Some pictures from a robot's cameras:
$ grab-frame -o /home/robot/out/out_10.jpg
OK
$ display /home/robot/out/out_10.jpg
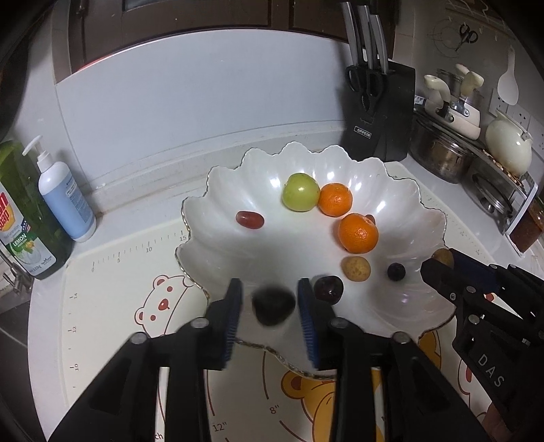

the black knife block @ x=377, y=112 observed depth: 12 in
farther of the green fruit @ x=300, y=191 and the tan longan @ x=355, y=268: The green fruit
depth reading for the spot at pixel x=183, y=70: 9 in
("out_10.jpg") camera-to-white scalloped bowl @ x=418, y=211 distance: 8 in
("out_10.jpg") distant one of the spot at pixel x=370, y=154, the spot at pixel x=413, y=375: The spot at pixel x=370, y=154
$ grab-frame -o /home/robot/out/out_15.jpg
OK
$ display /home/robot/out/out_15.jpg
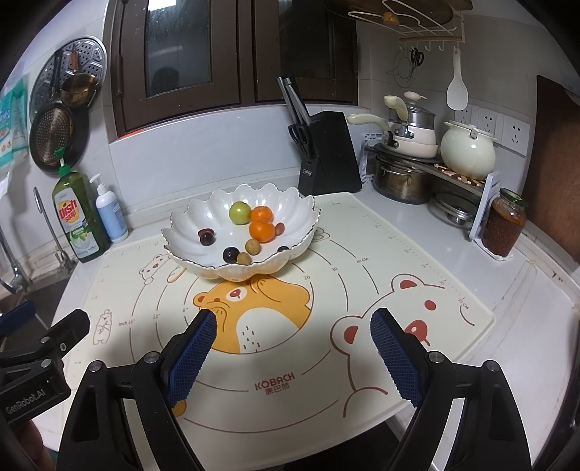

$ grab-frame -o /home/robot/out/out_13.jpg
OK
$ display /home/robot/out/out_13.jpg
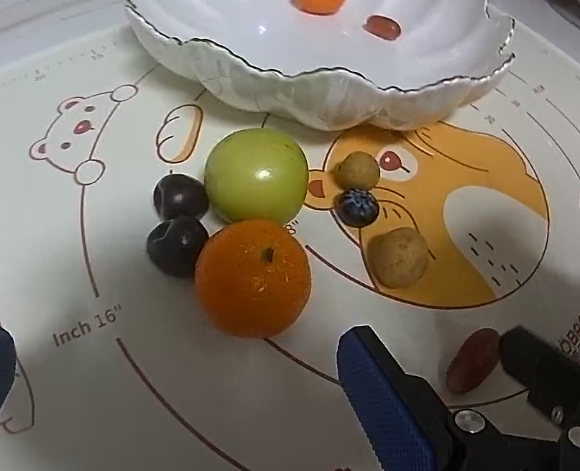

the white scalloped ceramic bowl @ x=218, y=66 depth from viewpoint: 8 in
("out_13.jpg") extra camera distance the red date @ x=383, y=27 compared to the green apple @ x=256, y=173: 6 in
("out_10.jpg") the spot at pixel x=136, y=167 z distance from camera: 11 in
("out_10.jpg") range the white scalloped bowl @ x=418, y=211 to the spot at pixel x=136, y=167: 17 in
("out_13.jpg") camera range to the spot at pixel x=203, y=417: 6 in
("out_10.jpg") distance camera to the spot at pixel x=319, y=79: 12 in
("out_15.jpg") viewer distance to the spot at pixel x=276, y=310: 12 in
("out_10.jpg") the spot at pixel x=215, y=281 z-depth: 7 in
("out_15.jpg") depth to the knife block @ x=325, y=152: 20 in
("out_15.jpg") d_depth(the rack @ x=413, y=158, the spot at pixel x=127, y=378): 17 in
